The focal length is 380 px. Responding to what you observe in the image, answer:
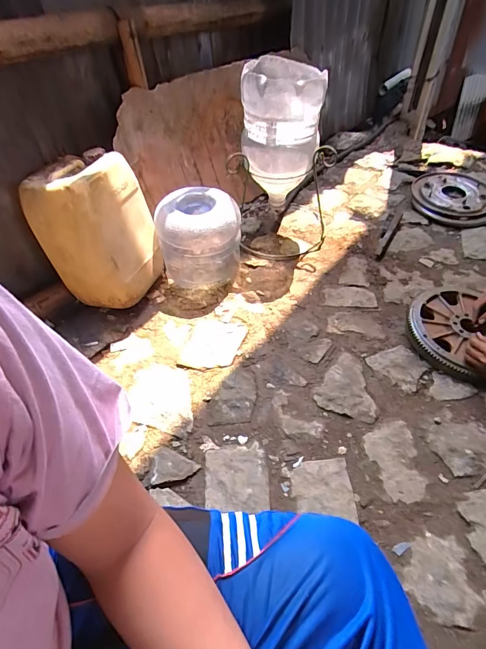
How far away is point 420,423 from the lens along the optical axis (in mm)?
910

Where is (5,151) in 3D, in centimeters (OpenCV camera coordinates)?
(-60.7, -44.1, 96.4)

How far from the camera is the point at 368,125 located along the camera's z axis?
2.039 meters

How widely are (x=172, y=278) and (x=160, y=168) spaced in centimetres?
36.3

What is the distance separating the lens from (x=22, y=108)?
0.907 metres

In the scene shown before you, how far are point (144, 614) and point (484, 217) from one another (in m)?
1.540

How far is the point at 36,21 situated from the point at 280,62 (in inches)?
24.79

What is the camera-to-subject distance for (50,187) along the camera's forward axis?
894 mm

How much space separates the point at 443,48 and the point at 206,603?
2256mm

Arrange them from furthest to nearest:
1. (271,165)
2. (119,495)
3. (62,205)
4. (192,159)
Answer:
(192,159), (271,165), (62,205), (119,495)

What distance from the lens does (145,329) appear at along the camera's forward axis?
1.140m

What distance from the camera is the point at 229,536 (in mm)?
466

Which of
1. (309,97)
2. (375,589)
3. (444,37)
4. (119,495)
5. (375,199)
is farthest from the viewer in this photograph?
(444,37)

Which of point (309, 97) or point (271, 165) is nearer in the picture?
point (309, 97)

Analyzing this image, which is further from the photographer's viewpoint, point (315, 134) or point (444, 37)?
point (444, 37)

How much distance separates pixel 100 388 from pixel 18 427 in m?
0.120

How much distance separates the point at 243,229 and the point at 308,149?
0.429 m

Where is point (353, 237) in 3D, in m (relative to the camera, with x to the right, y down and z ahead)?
(0.404, -0.316, 1.375)

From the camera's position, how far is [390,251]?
1.315 metres

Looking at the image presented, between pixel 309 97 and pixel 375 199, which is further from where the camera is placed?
pixel 375 199

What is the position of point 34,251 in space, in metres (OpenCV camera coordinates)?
(-0.572, -0.202, 1.037)

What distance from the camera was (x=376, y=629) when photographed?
419 mm

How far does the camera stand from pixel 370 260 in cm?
129.6
